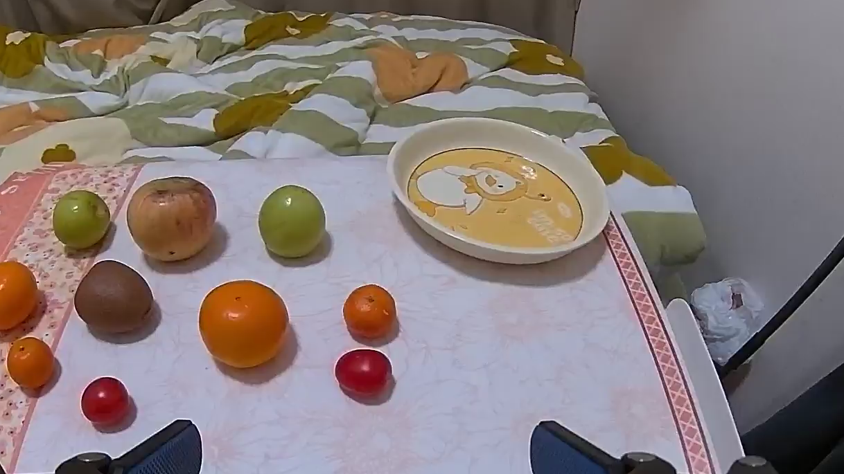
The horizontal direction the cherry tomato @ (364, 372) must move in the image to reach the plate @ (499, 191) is right.
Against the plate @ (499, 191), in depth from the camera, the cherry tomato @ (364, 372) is closer.
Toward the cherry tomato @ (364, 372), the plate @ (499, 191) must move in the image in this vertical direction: down.
